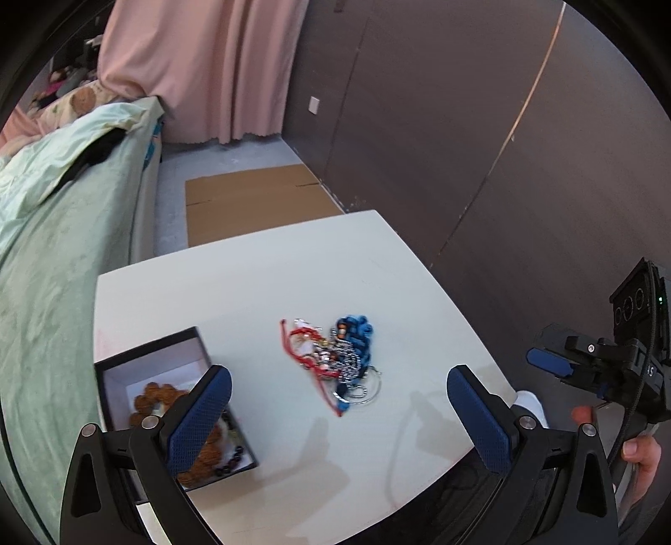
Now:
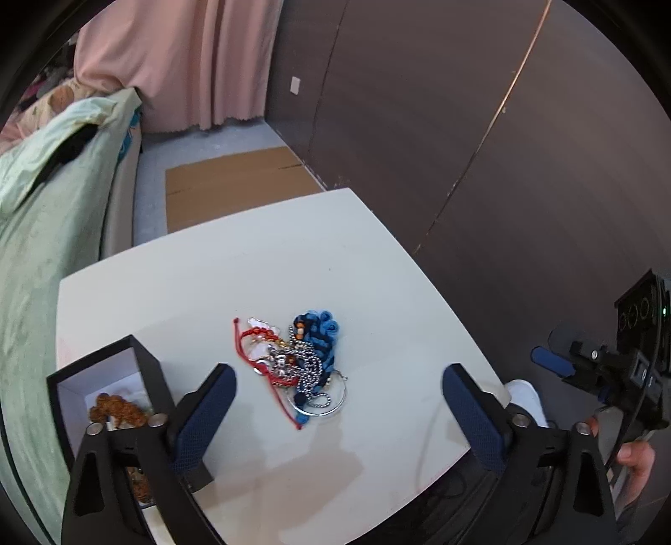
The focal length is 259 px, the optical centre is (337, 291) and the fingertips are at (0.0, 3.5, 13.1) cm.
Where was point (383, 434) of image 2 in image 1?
[411, 422]
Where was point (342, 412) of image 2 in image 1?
[377, 402]
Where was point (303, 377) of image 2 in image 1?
[344, 371]
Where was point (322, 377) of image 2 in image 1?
[360, 371]
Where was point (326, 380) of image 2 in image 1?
[364, 374]
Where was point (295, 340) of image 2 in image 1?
[337, 339]
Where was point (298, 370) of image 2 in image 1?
[340, 365]
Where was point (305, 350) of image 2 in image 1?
[345, 348]
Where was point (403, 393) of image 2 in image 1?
[427, 387]
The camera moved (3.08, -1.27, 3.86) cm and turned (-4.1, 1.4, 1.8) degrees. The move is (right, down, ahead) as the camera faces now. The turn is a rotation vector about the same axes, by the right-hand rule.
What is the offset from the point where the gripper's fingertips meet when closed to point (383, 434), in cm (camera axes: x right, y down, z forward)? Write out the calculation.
Match in image 1: (411, 422)
Lens distortion: significant, but it mostly cancels in the depth
With the camera's turn undone = (411, 422) rotated by (4.1, -1.4, -1.8) degrees = (406, 397)
Disparity in y = 397 - 434 = -37 px
Pixels from centre = 397 - 291 = 106 px
Depth = (focal length · move down - pixels from centre · move ahead) / disparity = (259 · (-1.27) - 106 · 3.86) / (-37) = (-328.93 - 409.16) / (-37) = -738.09 / (-37) = 19.9 cm
Right of the camera ≈ 4.0 cm
Down from the camera ≈ 12.5 cm
From the fingertips = (right, down, depth) - fingertips = (4.0, 12.5, 19.9) - (0.0, 3.5, 13.1) = (4.0, 9.0, 6.8) cm
Would closing now pinch that exact spot? no
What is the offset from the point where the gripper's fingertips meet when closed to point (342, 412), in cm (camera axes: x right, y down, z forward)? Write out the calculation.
Match in image 1: (377, 402)
Lens distortion: small
With the camera's turn undone = (377, 402) rotated by (4.1, -1.4, -1.8) degrees = (373, 379)
Disparity in y = 379 - 412 = -33 px
Pixels from centre = 379 - 291 = 88 px
Depth = (focal length · move down - pixels from centre · move ahead) / disparity = (259 · (-1.27) - 88 · 3.86) / (-33) = (-328.93 - 339.68) / (-33) = -668.61 / (-33) = 20.3 cm
Right of the camera ≈ 0.4 cm
Down from the camera ≈ 10.3 cm
From the fingertips = (right, down, depth) - fingertips = (0.4, 10.3, 20.3) - (0.0, 3.5, 13.1) = (0.4, 6.8, 7.2) cm
Would closing now pinch that exact spot? no
